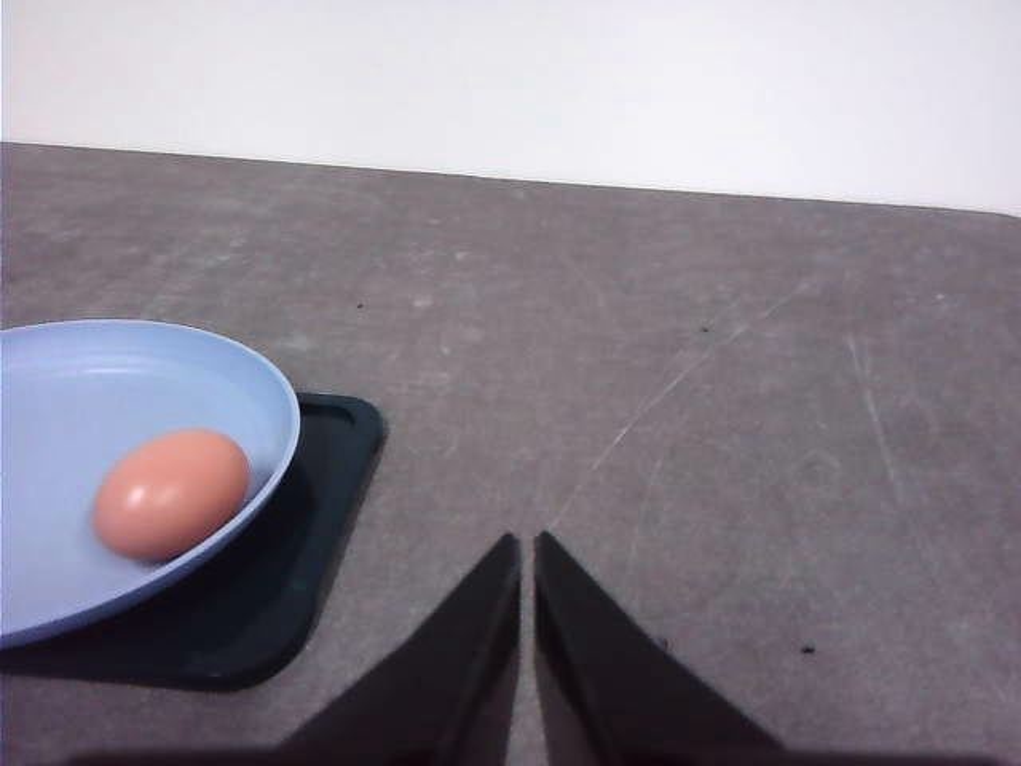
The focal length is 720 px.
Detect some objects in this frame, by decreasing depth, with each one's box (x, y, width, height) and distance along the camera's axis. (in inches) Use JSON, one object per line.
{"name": "light blue plate", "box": [0, 321, 300, 325], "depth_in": 13.7}
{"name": "orange egg", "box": [93, 429, 156, 131], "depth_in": 10.2}
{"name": "black tray", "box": [0, 394, 384, 295], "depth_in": 10.2}

